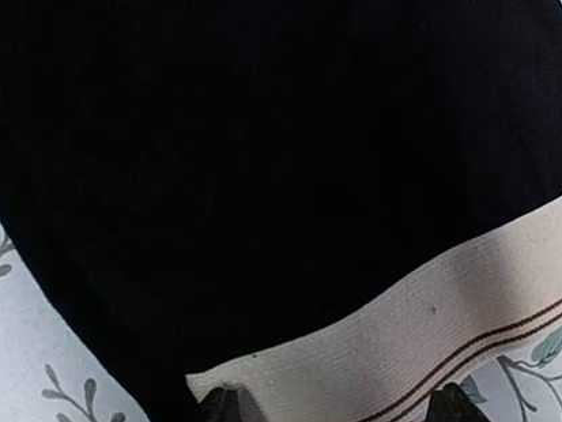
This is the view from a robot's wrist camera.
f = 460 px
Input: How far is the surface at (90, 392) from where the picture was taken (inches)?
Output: 3.8 in
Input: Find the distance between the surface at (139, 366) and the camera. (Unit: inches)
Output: 3.8 in
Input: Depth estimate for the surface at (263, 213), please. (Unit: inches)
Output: 4.0 in
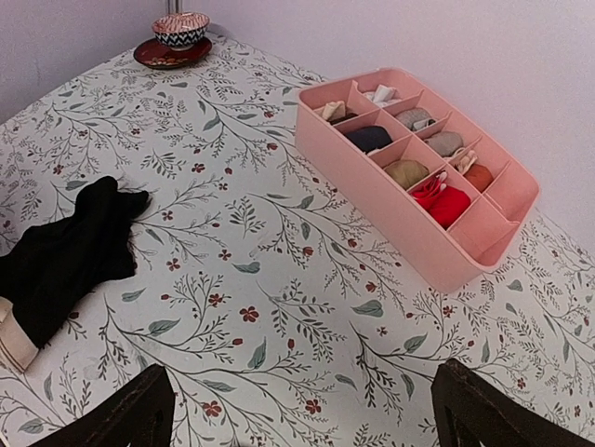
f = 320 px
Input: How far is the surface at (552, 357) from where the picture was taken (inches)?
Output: 11.8 in
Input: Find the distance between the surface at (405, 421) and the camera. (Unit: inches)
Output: 9.7 in
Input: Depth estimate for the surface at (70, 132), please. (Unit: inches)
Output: 15.2 in
